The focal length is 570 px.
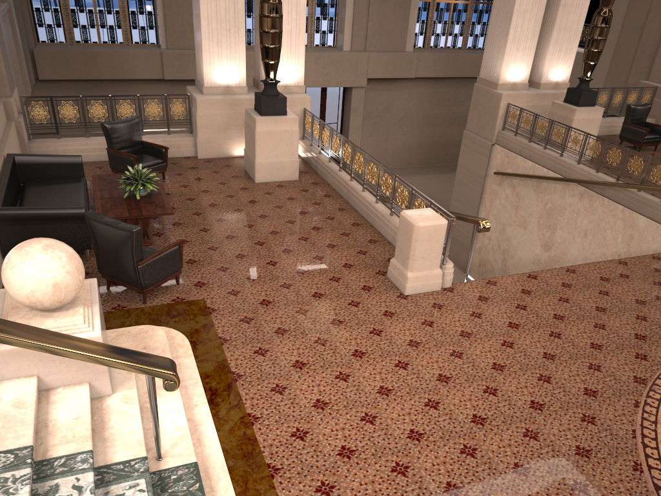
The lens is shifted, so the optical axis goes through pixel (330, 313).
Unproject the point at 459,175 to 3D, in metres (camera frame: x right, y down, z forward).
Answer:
(2.88, -3.08, 12.71)

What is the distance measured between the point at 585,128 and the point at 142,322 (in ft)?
29.6

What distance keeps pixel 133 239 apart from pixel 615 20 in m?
14.3

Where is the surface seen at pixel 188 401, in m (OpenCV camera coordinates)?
(-1.12, 0.69, 4.47)

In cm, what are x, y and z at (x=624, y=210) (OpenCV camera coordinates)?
(457, -160, 885)

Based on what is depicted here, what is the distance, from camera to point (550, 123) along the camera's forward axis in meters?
10.2

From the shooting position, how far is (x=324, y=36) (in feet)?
54.8

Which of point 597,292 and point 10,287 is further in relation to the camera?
point 597,292

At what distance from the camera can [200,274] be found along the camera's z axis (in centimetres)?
622

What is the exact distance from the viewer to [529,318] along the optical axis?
5858 mm

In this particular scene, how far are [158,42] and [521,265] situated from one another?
36.7 ft

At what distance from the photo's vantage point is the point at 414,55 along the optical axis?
55.6 feet

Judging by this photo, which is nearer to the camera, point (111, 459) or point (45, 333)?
point (45, 333)

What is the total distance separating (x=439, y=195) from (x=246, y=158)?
962cm

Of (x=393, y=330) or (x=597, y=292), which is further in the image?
(x=597, y=292)

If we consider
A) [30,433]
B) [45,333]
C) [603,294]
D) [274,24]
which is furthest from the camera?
[274,24]

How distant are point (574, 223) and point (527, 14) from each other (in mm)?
4163

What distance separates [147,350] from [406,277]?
2.75 meters

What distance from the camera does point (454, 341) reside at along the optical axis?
213 inches

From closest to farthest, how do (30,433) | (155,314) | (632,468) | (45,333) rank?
(45,333)
(30,433)
(632,468)
(155,314)

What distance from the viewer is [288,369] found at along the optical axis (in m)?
4.89

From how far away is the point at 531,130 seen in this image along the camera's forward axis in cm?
1067

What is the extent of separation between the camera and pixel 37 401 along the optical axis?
370 cm
